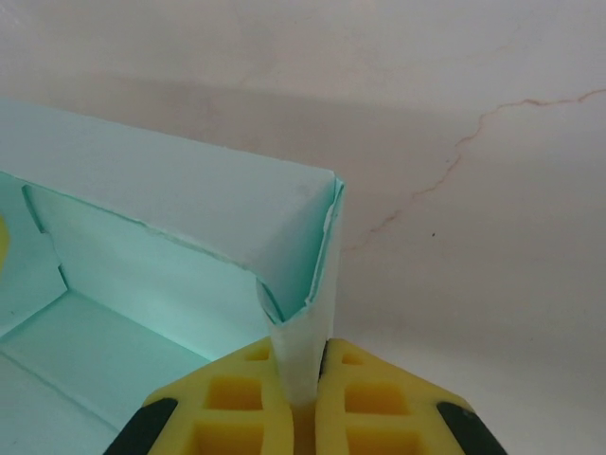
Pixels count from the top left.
The surface at (492,220) is how far from the camera? Reply in plain English.
=> The surface at (492,220) is at a depth of 179mm.
depth of the surface at (571,239)
Reply in plain English.
=> The surface at (571,239) sits 173mm from the camera.
Estimate the distance from the camera to the surface at (567,427). Reply in plain English.
=> The surface at (567,427) is at a depth of 154mm.
From where this photo was taken, how far away is the surface at (550,37)? Reply in plain English.
=> The camera is separated from the surface at (550,37) by 201mm.
Please determine how far apart the surface at (550,37) and the surface at (567,427) are. Reply in plain English.
=> A straight line from the surface at (550,37) to the surface at (567,427) would be 194mm long.
Length of the straight line joining the surface at (566,277) and the surface at (492,220)? Reply in plain English.
=> Taking depth into account, the surface at (566,277) and the surface at (492,220) are 40mm apart.
how far away is the surface at (117,190) from the camera in this shot
Reply in plain English.
=> The scene depth at the surface at (117,190) is 78mm.
